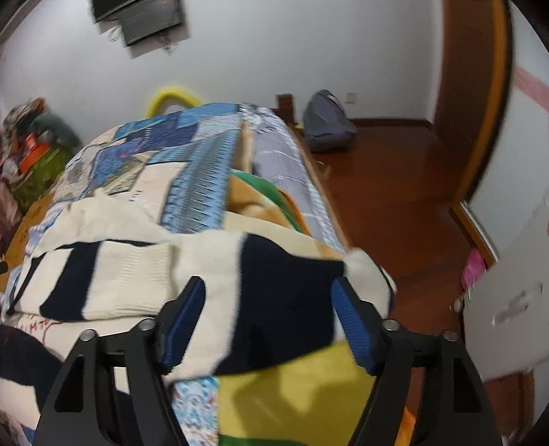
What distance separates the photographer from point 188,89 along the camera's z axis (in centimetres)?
117.7

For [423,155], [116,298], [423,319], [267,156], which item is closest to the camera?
[116,298]

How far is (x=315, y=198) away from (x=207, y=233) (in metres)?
0.327

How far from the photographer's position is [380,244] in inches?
35.72

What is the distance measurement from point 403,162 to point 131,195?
151.3cm

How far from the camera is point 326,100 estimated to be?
1.265 m

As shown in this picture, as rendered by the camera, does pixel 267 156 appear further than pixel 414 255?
No

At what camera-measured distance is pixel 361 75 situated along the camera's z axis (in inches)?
50.18

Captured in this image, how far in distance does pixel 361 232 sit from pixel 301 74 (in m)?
1.106

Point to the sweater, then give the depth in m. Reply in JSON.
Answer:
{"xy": [131, 272], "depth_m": 0.219}

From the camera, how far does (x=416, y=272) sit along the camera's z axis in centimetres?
79.6

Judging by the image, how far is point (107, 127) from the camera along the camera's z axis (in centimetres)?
117.7

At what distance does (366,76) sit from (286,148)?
134.5cm

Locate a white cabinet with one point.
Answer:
(513, 293)

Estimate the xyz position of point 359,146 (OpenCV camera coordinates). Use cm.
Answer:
(60.6, -54.4, 141.2)

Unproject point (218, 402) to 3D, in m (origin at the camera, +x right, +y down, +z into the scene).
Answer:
(-0.050, 0.169, 0.151)

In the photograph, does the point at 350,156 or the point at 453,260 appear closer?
the point at 453,260

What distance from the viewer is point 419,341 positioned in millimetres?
63

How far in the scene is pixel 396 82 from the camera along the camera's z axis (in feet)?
4.296

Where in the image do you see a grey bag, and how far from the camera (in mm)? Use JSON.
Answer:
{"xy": [327, 122], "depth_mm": 1214}
